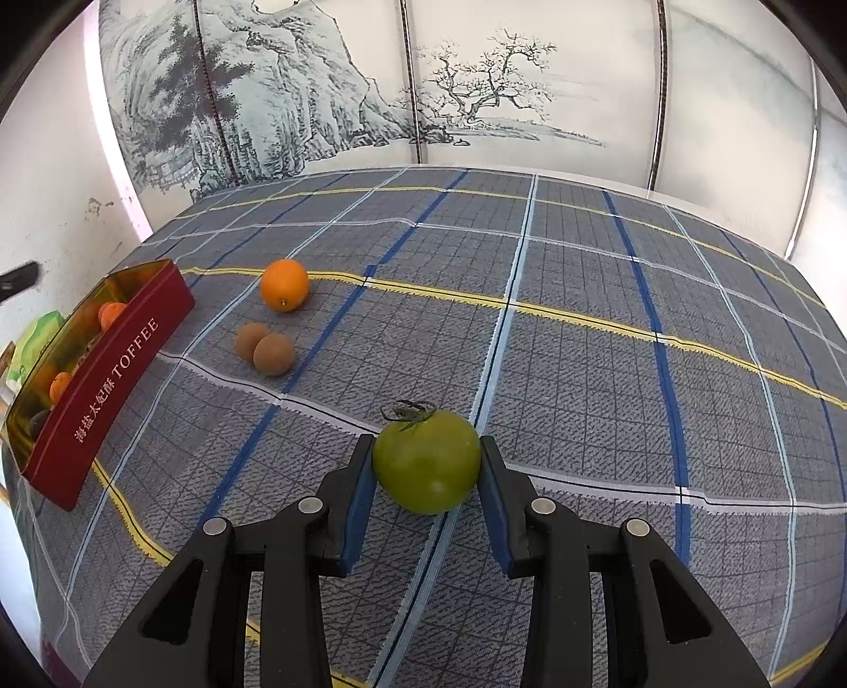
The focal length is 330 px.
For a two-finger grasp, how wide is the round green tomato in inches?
1.4in
